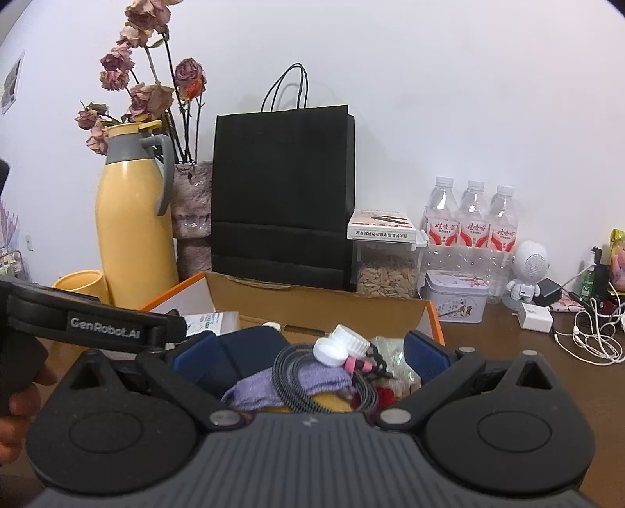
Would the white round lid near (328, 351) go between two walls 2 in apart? Yes.
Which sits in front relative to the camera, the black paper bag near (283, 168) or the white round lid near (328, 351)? white round lid
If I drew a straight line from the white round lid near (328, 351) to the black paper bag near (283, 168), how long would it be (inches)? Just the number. 12.7
